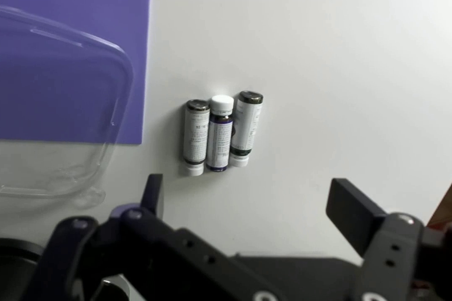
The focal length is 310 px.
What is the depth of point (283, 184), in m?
0.373
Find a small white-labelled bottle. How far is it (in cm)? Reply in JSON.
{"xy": [196, 112], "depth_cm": 29.0}
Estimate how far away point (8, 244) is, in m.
0.357
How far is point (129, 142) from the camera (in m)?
0.321
